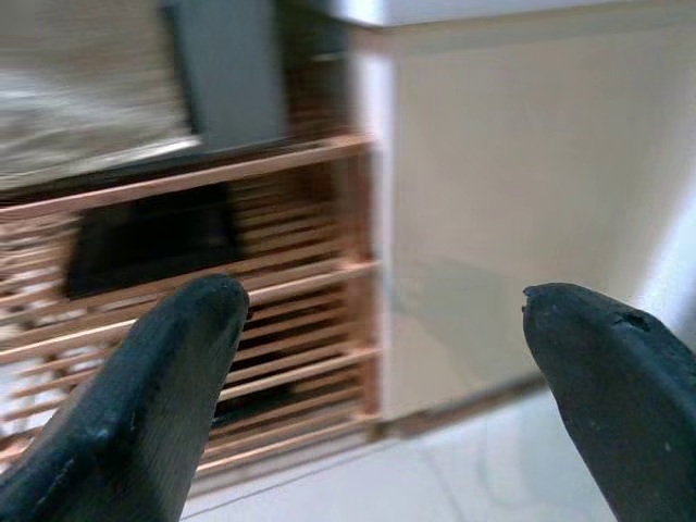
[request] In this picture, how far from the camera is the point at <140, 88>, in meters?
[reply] 0.467 meters
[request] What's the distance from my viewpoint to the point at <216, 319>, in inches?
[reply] 3.4 inches
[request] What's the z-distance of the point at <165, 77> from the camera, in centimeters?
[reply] 47.1 centimeters
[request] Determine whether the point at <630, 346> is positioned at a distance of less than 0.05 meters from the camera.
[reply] No
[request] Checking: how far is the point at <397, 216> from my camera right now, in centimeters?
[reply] 61.1 centimeters
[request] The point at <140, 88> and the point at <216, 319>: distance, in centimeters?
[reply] 46.4 centimeters
